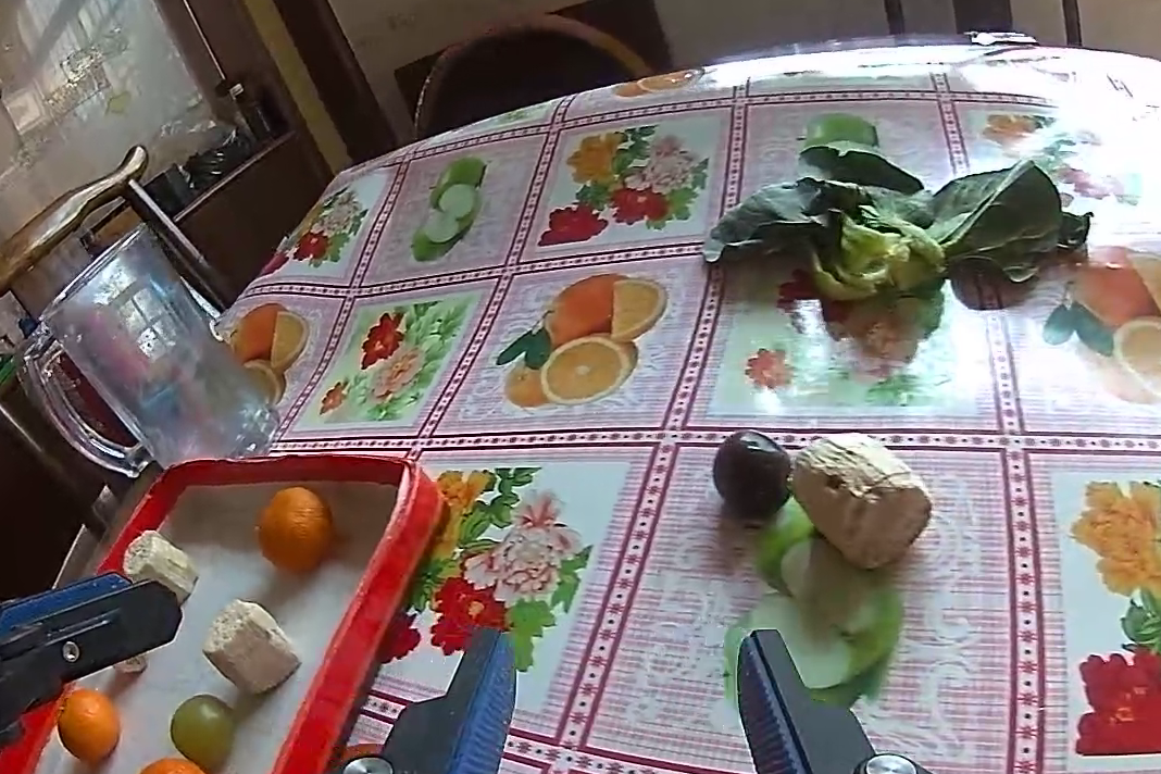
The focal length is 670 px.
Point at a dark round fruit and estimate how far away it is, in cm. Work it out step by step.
Position in the image: (750, 467)
Endpoints: (752, 431), (752, 517)
Size in the image = 517 - 431 = 86 px
Physical size ~ 2.7 cm
Distance from the camera = focal length * physical size / size in the image = 670 * 2.7 / 86 = 21.0 cm
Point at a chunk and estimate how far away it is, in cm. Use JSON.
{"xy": [249, 649], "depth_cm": 20.9}
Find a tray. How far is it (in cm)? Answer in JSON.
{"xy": [207, 507], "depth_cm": 31.2}
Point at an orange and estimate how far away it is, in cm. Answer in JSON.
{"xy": [297, 532], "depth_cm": 24.7}
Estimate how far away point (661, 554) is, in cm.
21.5
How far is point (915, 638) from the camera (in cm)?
16.6
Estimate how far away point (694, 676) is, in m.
0.18
